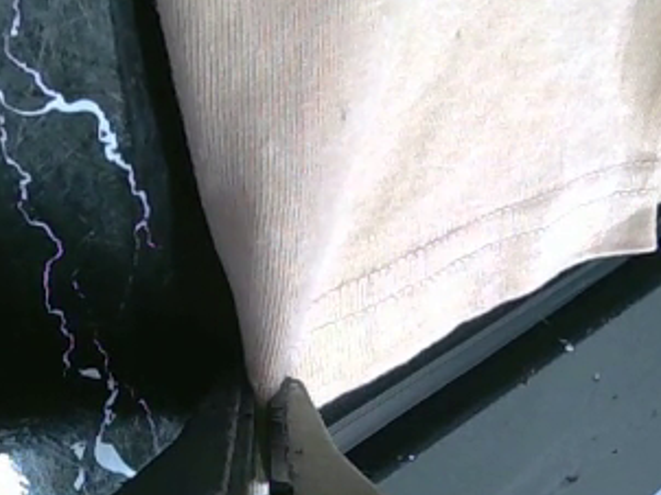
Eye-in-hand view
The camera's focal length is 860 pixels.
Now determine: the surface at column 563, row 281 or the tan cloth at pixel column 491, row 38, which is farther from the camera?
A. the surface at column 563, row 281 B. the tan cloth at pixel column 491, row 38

A. the surface at column 563, row 281

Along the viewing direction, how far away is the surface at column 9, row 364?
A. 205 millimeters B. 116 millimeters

B. 116 millimeters

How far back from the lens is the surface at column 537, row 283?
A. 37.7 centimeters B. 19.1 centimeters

B. 19.1 centimeters

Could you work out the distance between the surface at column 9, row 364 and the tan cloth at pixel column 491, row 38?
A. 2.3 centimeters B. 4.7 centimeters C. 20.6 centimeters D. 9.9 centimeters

D. 9.9 centimeters

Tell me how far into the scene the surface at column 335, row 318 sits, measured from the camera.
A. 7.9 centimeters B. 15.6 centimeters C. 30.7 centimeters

B. 15.6 centimeters

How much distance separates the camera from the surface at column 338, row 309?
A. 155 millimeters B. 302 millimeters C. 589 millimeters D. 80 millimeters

A. 155 millimeters

